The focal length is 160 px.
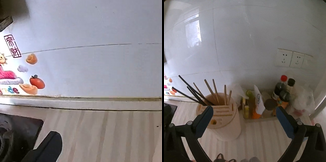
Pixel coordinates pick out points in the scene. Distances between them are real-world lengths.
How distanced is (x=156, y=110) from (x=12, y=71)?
452mm

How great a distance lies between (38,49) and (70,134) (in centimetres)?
23.9

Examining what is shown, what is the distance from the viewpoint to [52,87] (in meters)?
0.469

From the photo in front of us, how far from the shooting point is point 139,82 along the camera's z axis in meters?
0.365

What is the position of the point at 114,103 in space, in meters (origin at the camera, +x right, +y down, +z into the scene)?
(0.091, 0.064, 0.428)

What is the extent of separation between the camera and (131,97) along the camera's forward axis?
1.337ft

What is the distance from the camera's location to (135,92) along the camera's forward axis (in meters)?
0.390

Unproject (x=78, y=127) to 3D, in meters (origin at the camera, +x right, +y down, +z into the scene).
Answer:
(-0.012, 0.129, 0.437)

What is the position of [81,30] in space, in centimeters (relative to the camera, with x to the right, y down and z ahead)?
(-0.3, -10.3, 31.9)

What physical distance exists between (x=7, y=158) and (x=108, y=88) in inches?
13.75

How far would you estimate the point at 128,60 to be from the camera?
332 mm

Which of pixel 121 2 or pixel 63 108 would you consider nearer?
pixel 121 2

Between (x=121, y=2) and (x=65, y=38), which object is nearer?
(x=121, y=2)

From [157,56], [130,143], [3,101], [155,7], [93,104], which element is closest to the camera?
[155,7]

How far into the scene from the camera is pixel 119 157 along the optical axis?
33.6 centimetres

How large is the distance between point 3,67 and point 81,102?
0.280m

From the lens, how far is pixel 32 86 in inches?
19.53

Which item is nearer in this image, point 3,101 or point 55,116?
point 55,116

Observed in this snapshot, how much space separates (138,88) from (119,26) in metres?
0.171

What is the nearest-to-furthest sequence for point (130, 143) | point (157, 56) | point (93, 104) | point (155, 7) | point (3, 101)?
point (155, 7)
point (157, 56)
point (130, 143)
point (93, 104)
point (3, 101)

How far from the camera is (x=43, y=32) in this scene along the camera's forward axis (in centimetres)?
34.7

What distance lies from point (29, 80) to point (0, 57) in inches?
4.75

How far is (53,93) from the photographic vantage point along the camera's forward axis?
0.487m
